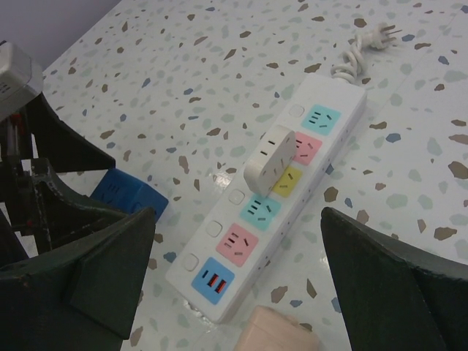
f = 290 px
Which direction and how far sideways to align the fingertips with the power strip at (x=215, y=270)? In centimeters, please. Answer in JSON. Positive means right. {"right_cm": -2.3}
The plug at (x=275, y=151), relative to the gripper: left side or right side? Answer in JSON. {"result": "right"}
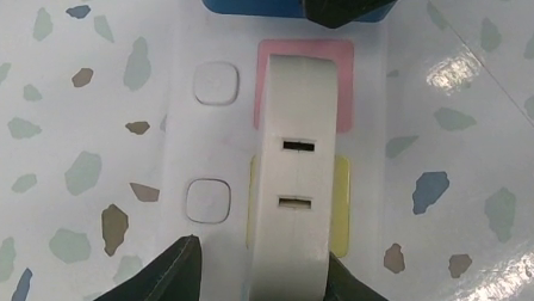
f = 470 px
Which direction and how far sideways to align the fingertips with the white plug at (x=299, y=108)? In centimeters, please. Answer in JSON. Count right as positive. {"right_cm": 1.4}
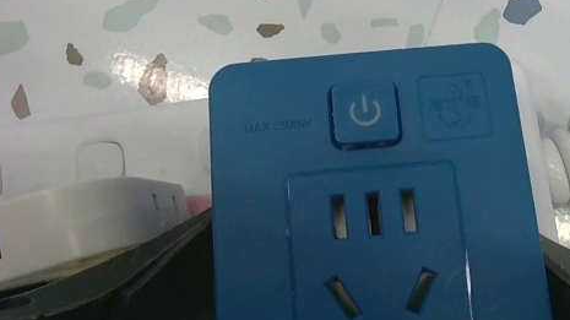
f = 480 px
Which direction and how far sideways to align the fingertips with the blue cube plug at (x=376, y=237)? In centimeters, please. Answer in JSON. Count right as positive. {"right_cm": 0.6}
